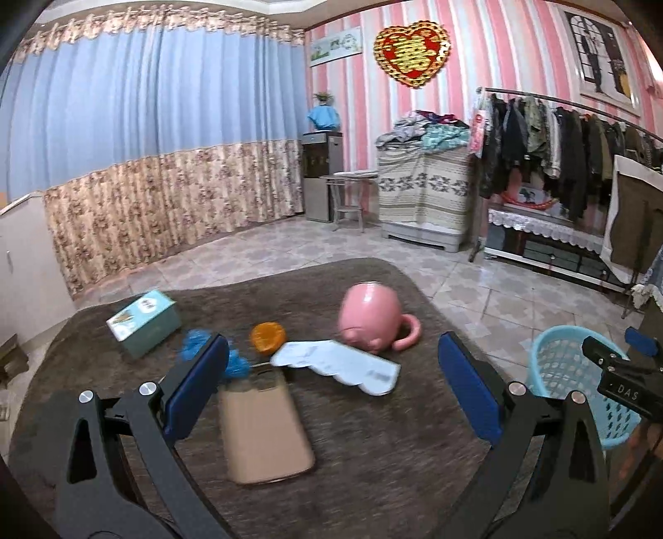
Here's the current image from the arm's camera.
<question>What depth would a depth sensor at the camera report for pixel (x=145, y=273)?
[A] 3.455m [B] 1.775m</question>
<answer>B</answer>
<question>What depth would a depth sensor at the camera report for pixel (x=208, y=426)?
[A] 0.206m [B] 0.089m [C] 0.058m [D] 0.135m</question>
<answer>A</answer>
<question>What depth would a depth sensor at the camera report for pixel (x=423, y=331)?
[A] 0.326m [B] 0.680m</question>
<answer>A</answer>
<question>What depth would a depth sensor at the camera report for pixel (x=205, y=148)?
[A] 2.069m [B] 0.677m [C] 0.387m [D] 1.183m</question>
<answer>A</answer>
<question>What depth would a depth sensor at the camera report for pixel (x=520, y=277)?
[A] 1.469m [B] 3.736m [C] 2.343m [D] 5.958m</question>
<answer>A</answer>
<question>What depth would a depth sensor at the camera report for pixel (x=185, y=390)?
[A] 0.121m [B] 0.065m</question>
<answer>B</answer>
